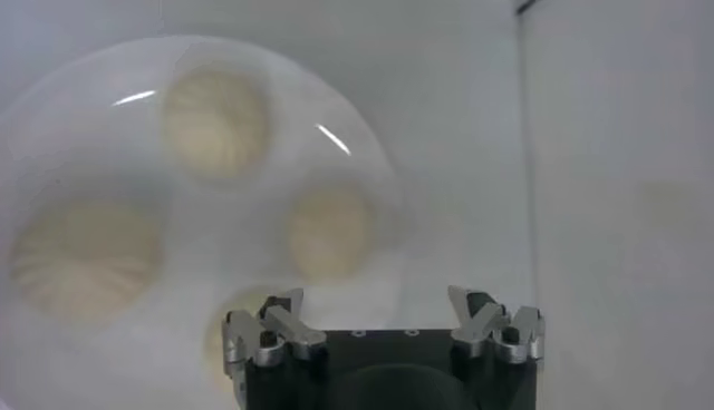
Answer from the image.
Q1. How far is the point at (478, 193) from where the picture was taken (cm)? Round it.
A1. Somewhere near 44 centimetres.

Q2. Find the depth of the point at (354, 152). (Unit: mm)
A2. It's roughly 361 millimetres from the lens.

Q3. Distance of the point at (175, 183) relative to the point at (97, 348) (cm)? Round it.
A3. Roughly 13 centimetres.

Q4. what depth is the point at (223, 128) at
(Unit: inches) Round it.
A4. 12 inches or so.

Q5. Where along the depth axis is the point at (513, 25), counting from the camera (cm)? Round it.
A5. Somewhere near 48 centimetres.

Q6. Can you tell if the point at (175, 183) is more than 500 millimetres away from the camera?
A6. no

